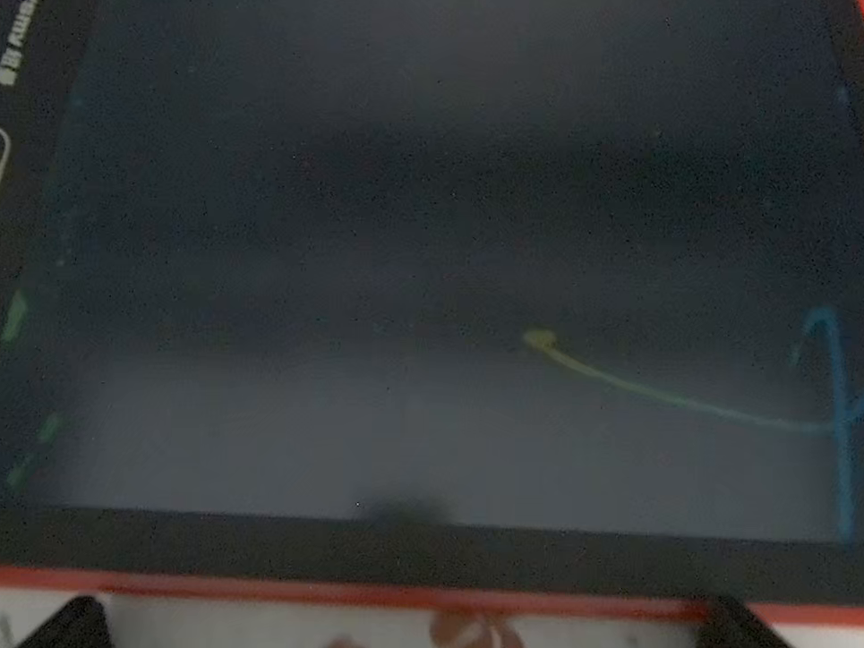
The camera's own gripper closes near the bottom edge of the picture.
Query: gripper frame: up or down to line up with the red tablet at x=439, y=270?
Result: up
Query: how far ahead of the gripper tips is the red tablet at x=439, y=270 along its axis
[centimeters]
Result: ~4.3 cm
